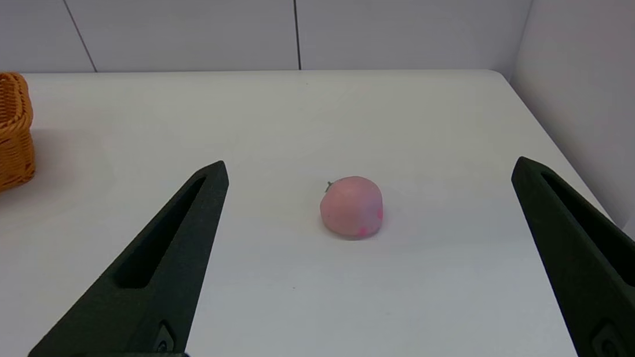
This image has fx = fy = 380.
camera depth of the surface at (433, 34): 63.5 cm
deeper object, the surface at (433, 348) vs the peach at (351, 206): The peach at (351, 206)
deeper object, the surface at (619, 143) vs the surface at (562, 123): The surface at (562, 123)
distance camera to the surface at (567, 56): 49.5 cm
